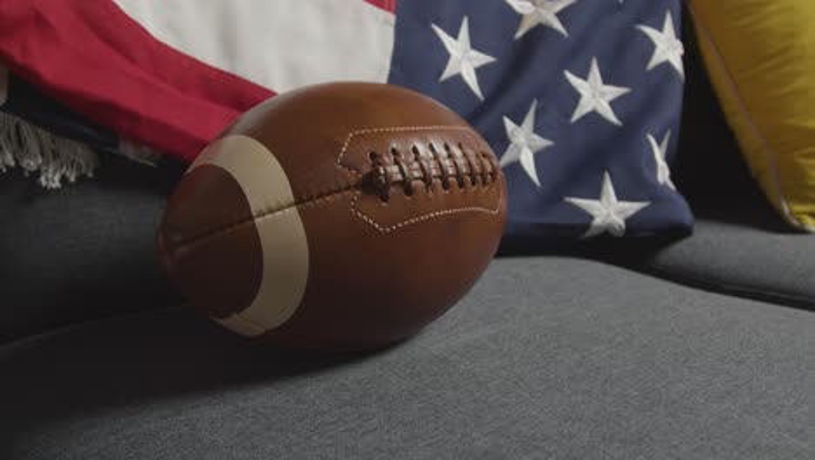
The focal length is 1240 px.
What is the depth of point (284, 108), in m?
0.81
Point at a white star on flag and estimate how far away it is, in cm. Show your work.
Pixel: (525, 143)
Edges: (533, 101), (537, 185)
Size in the image = √((537 - 533)² + (185 - 101)²) = 84 px
Actual size ≈ 7.6 cm
Distance from the camera = focal length × actual size / size in the image = 1240 × 7.6 / 84 = 112.2 cm
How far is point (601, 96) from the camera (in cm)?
116.5
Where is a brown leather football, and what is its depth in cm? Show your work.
Pixel: (336, 216)
Edges: (162, 255), (504, 182)
Size in the image = √((504 - 162)² + (255 - 182)²) = 350 px
Actual size ≈ 22.0 cm
Distance from the camera = focal length × actual size / size in the image = 1240 × 22.0 / 350 = 77.9 cm
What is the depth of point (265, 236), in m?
0.77
